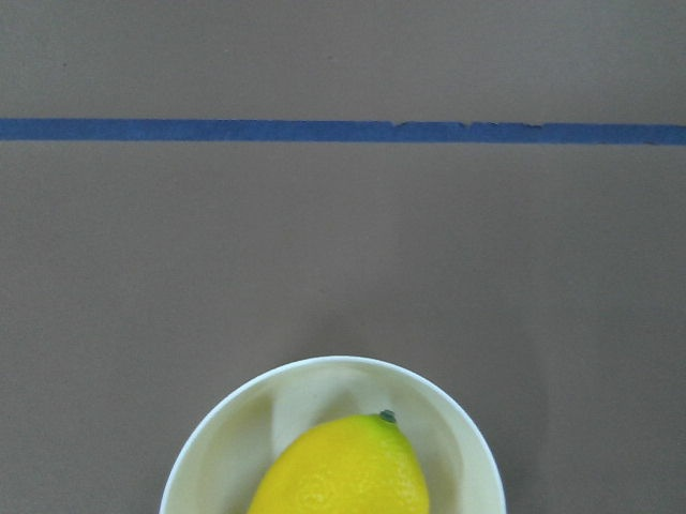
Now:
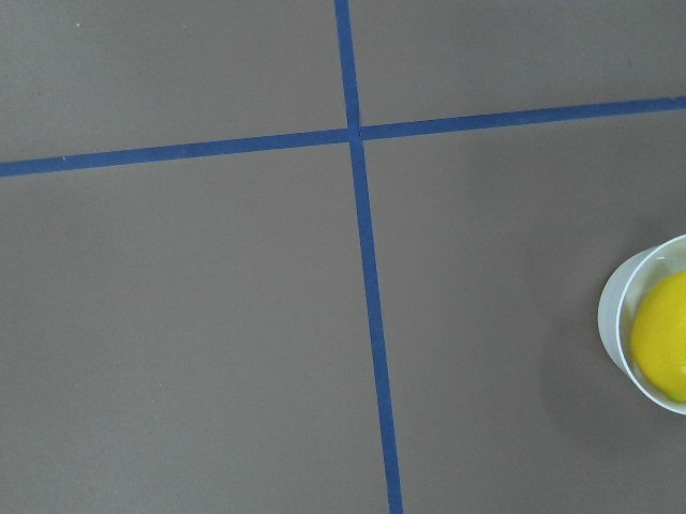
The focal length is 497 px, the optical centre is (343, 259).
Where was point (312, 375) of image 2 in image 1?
out of view
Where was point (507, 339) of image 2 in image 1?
[53, 490]
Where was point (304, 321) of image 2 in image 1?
out of view
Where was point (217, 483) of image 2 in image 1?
out of view
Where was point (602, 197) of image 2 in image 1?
[237, 269]
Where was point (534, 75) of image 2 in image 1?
[145, 69]
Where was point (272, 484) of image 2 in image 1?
out of view
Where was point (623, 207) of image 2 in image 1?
[268, 287]
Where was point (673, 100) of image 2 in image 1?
[364, 129]
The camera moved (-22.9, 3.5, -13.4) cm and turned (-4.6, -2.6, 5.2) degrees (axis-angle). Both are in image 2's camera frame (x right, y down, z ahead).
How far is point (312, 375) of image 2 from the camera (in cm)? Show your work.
In image 1: out of view, so can't triangulate
Depth: about 36.3 cm
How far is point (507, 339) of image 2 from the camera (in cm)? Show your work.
In image 1: (53, 490)
Lens distortion: small
Without the rotation = (53, 490) rotated by (4.6, 2.6, -5.2) degrees = (111, 461)
Parallax in x = 111 - 507 = -396 px
Pixels from centre = 111 - 343 = -232 px
Depth = (focal length * move right - pixels from centre * move ahead) / parallax = (497 * (-22.9) - (-232) * (-13.4)) / (-396) = (-11381.3 - 3108.8) / (-396) = -14490.1 / (-396) = 36.6 cm
